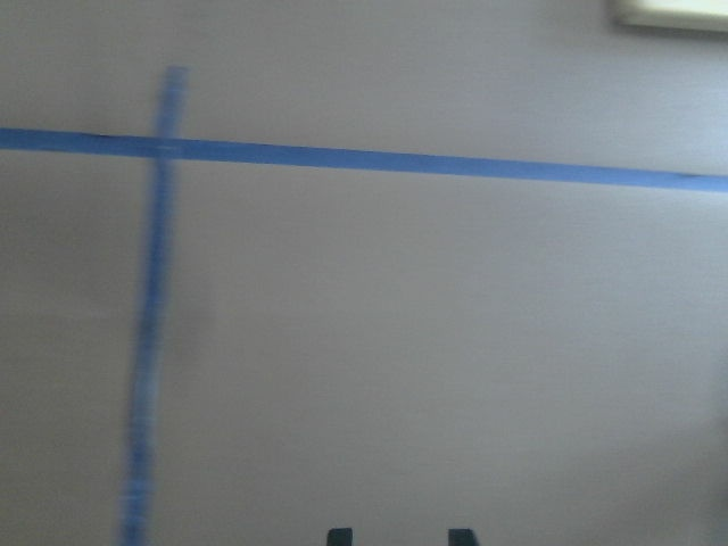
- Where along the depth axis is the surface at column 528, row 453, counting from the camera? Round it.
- 0.29 m
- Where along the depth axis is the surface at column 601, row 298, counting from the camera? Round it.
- 0.30 m
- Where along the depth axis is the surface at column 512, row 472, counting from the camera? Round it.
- 0.29 m
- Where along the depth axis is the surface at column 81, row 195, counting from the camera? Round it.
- 0.24 m
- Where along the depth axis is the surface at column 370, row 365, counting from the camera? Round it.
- 0.27 m
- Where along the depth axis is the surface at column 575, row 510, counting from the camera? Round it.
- 0.30 m
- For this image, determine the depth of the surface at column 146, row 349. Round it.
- 0.25 m
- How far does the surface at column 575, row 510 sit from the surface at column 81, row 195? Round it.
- 0.31 m
